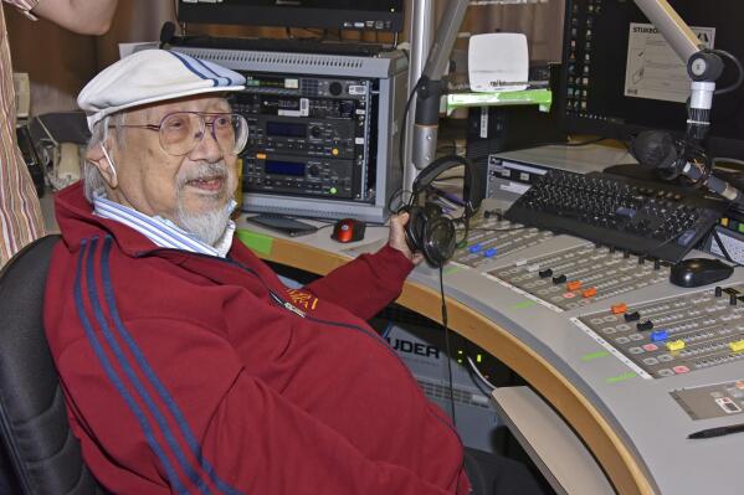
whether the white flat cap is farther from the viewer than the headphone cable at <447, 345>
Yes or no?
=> no
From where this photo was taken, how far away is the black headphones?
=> 2.33 m
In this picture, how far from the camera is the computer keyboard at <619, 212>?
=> 2.44 m
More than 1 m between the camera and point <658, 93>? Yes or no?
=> yes
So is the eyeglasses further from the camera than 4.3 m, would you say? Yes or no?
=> no
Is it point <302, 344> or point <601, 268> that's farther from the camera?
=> point <601, 268>
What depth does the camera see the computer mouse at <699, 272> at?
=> 2.20 m
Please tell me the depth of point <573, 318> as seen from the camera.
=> 2.12 m
